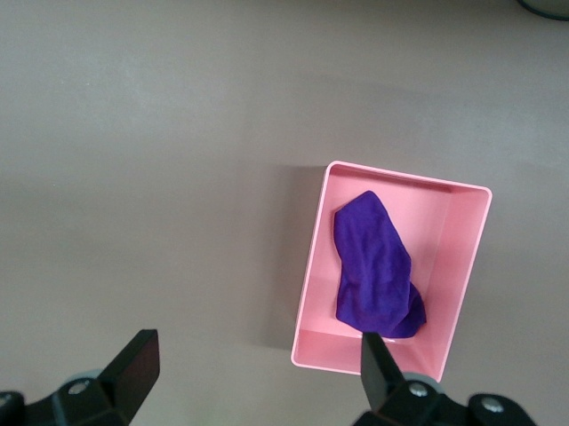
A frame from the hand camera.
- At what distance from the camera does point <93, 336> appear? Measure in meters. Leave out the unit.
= 0.628
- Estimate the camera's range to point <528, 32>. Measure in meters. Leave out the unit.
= 0.540
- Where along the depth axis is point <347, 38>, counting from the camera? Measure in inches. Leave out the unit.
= 21.3
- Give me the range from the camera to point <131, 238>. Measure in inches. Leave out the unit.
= 23.5
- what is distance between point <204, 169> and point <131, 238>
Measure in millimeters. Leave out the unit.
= 178
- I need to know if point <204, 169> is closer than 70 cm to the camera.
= Yep
